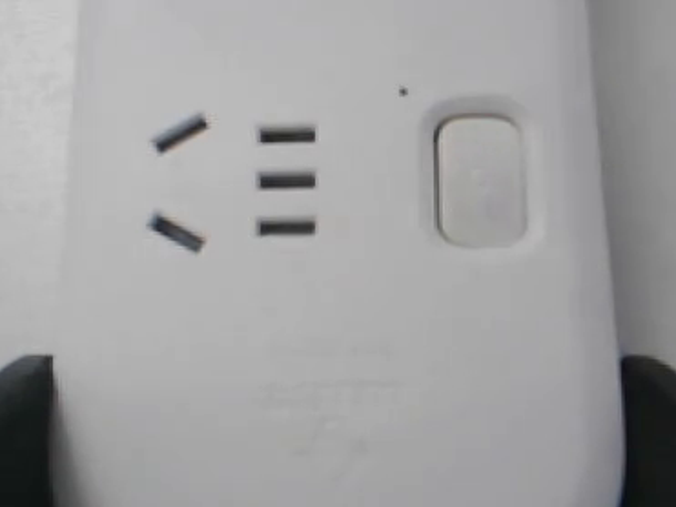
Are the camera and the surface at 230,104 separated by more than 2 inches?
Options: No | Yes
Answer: Yes
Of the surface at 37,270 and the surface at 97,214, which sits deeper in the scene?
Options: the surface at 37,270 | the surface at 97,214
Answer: the surface at 37,270
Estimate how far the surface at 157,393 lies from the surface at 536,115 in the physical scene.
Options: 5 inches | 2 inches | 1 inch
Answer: 2 inches
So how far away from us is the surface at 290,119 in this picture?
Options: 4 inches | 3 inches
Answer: 4 inches
